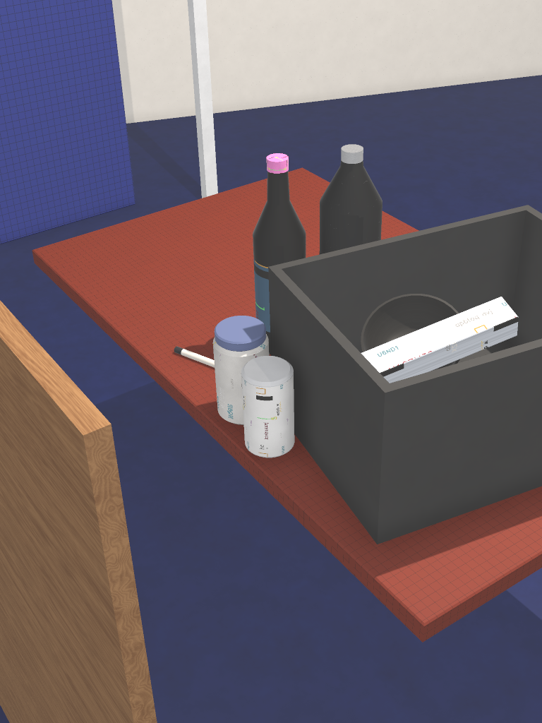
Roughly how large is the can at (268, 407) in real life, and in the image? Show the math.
Actual size: about 13.2 cm
Edge pixels: (267, 356), (269, 457)
Apparent size = sqrt((269 - 267)^2 + (457 - 356)^2) = 101 px
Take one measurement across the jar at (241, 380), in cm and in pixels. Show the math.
Actual size: about 14.8 cm
Edge pixels: (241, 315), (241, 424)
Apparent size = 424 - 315 = 109 px
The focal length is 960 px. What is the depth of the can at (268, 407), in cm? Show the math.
Depth = focal length * actual size / apparent size = 960 * 13.2 / 101 = 125.5 cm
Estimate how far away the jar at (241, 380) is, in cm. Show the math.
Depth = focal length * actual size / apparent size = 960 * 14.8 / 109 = 130.3 cm
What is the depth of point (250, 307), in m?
1.56
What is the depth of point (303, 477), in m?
1.22
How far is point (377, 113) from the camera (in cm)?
398.6
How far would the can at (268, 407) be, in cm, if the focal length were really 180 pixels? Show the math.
Depth = focal length * actual size / apparent size = 180 * 13.2 / 101 = 23.5 cm
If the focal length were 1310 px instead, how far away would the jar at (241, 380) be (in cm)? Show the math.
Depth = focal length * actual size / apparent size = 1310 * 14.8 / 109 = 177.9 cm
